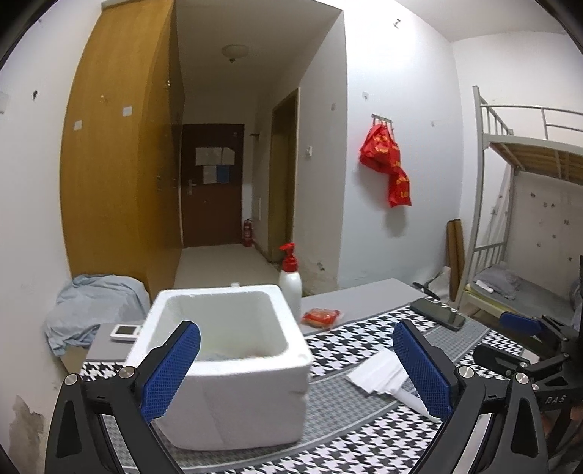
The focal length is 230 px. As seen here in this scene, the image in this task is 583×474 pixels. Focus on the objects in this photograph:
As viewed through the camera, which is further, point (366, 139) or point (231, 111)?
point (231, 111)

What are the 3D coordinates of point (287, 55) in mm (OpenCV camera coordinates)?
(-57, -2056, 2051)

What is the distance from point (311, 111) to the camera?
1.80 m

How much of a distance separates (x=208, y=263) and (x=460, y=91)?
3.86 metres

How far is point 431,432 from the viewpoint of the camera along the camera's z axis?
0.20 m

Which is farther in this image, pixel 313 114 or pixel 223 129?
pixel 223 129

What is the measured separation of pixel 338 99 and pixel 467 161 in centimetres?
164.3

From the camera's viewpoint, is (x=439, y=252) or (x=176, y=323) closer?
(x=176, y=323)

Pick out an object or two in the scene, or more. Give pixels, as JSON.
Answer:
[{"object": "blue-grey cloth", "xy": [89, 309]}, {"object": "bunk bed", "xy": [528, 301]}, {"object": "white foam box", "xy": [233, 354]}]

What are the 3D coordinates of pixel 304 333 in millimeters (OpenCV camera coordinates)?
(27, 207, 473)

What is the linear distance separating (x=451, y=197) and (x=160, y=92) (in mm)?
2805

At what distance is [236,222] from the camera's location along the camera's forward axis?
12.815 feet

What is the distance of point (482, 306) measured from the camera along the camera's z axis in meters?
1.09

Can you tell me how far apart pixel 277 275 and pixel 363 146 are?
1.80 meters

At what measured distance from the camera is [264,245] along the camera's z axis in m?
3.26

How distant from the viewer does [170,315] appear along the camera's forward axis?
274 millimetres

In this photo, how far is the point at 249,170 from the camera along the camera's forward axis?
379.6 cm

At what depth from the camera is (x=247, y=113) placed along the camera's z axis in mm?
3526
